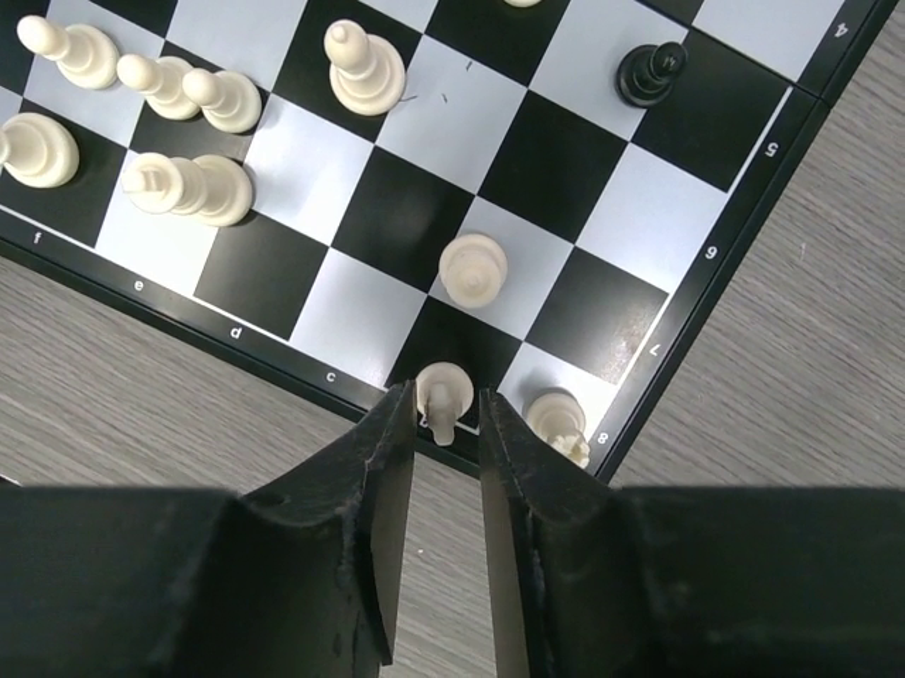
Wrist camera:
(1) Which is nearer to the camera, would you say: the black-and-white checkered chessboard at (x=617, y=208) or the small cream-white plastic pawn at (x=152, y=78)?
Solution: The small cream-white plastic pawn is in front.
(2) is the square at (x=454, y=119) thinner than 6.8 cm across
Yes or no?
Solution: Yes.
(3) So how far away from us is the square at (x=454, y=119) in this picture (cm)?
Solution: Roughly 15.0 cm from the viewpoint.
